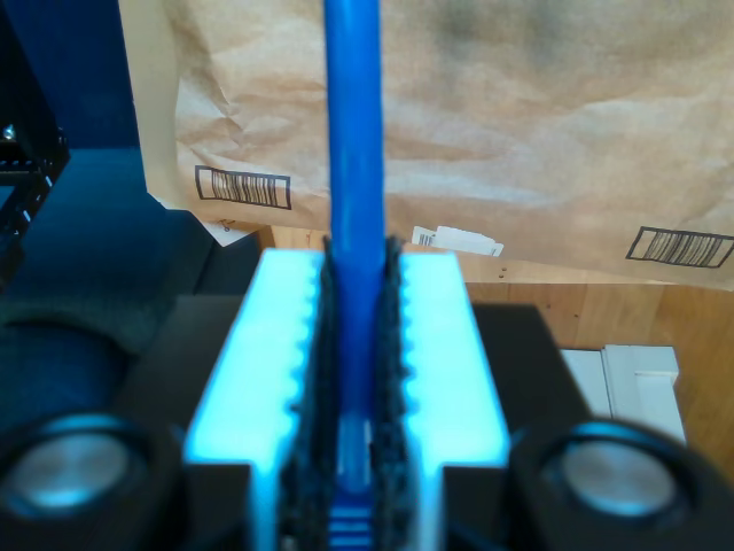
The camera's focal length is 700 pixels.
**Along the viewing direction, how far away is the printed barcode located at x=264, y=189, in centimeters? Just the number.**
56.2

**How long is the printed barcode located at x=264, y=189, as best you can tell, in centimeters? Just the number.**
7.3

